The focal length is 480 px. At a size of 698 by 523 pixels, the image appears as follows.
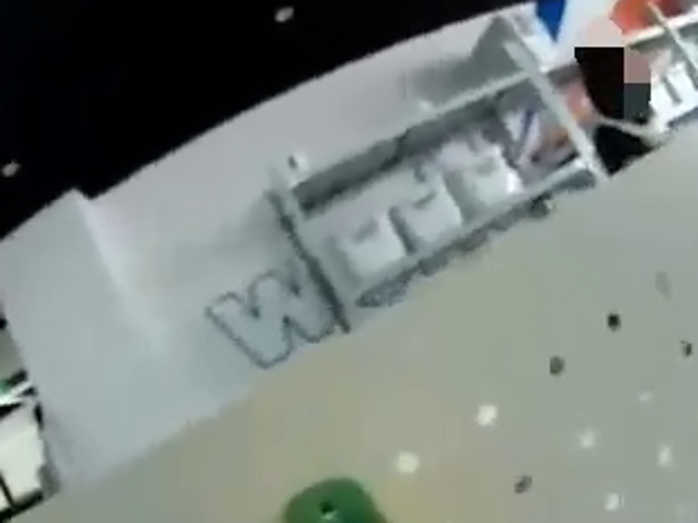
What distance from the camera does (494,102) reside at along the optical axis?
257.8 centimetres

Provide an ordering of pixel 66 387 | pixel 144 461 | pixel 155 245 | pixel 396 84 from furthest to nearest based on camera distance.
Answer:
pixel 396 84 > pixel 155 245 > pixel 66 387 > pixel 144 461

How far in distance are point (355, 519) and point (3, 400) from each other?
374.0 centimetres

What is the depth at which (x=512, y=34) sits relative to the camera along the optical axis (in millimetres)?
2429

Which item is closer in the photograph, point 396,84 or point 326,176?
point 326,176

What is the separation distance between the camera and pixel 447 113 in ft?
7.575

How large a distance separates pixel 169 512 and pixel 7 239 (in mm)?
2908

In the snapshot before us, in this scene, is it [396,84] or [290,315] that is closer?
[290,315]

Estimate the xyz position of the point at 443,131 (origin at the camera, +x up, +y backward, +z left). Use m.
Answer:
(0.740, -2.592, -0.527)

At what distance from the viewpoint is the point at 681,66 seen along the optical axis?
274.5 centimetres

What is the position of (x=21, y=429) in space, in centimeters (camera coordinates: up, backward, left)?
(-114.0, -269.0, 237.1)

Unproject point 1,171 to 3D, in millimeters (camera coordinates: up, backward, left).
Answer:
(515, -1938, 1757)

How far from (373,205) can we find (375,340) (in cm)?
260.6

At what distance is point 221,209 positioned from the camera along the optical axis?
262.9 centimetres

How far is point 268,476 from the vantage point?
0.116 meters

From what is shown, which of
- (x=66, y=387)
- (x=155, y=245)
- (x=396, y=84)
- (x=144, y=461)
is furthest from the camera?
(x=396, y=84)

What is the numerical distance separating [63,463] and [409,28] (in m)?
3.195

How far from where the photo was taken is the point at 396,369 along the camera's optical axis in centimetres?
12.4

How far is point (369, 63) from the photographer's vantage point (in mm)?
2864

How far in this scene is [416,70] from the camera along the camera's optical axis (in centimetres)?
288.5

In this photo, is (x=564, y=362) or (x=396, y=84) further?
(x=396, y=84)

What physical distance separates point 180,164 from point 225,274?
72.3cm
